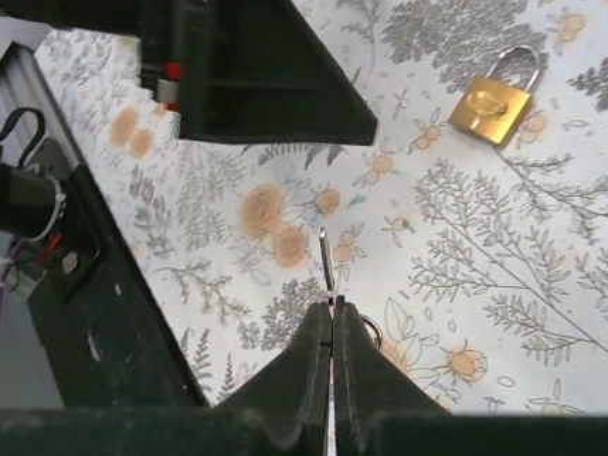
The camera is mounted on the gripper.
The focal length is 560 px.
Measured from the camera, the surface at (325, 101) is twenty-three centimetres away.
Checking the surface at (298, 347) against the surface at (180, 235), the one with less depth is the surface at (298, 347).
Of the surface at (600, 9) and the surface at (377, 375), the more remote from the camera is the surface at (600, 9).
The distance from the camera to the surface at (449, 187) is thirty-one centimetres.
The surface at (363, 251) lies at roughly thirty-four centimetres from the camera.
